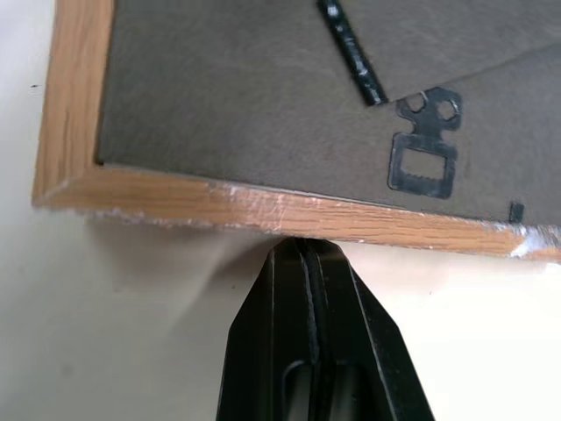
quick check: the point at (136,67) or the point at (431,185) closer to cam?
The point at (136,67).
Which one is closer up, the point at (543,139) or the point at (135,127)?
The point at (135,127).
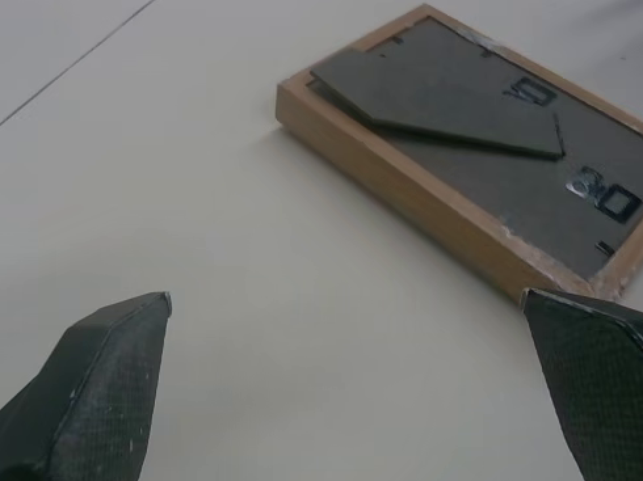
quick check: the point at (449,211) or the point at (100,43) closer to cam?
The point at (449,211).
Which one is closer up, the point at (626,117) or the point at (458,307)?
The point at (458,307).
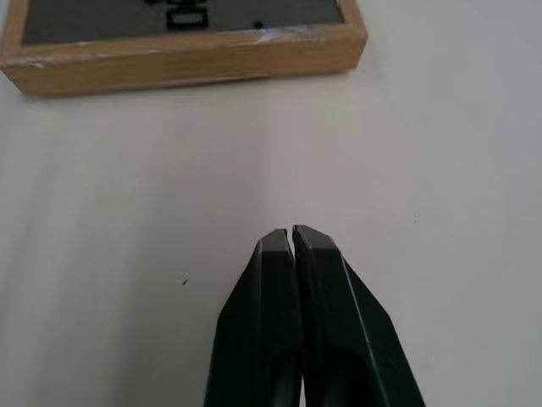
quick check: the point at (184,103) or the point at (211,377) closer to cam?
The point at (211,377).
Which one is closer up, the point at (67,119) or the point at (279,260)?
The point at (279,260).
